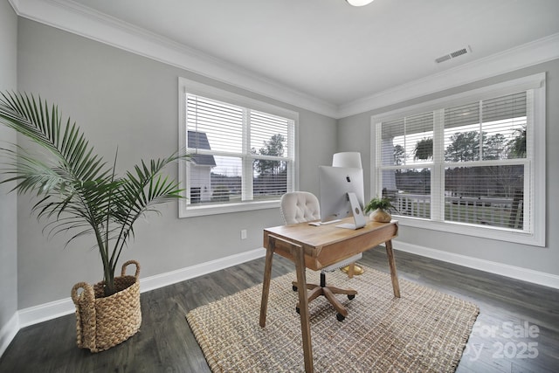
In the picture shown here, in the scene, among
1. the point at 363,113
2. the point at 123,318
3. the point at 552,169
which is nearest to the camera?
the point at 123,318

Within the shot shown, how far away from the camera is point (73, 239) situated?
185cm

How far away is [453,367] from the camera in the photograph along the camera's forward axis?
4.17ft

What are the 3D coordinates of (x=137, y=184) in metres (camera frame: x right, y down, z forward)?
(-1.01, -0.01, 1.49)

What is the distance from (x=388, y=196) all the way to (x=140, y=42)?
158 inches

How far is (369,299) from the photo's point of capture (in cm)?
200

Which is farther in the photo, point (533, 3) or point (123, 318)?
point (533, 3)

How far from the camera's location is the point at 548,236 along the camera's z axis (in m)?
2.28

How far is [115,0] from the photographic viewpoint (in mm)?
1753

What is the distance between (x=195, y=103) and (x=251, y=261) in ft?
7.26

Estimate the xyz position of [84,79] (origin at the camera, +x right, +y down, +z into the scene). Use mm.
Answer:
(-1764, -963, 1891)

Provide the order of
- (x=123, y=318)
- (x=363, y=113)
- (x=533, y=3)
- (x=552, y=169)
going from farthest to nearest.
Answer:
(x=363, y=113), (x=552, y=169), (x=533, y=3), (x=123, y=318)

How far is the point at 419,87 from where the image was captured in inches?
125

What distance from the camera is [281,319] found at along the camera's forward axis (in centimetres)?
172

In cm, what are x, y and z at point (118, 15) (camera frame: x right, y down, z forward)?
(-148, -157, 192)

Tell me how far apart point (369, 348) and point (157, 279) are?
2.10 m

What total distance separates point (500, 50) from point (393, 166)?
5.87 ft

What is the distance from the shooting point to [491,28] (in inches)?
81.4

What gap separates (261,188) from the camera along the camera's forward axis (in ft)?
10.6

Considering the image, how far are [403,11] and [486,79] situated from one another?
5.65ft

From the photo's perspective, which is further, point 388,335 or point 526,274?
point 526,274

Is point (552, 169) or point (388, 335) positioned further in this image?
point (552, 169)

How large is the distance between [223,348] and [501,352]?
1863 millimetres
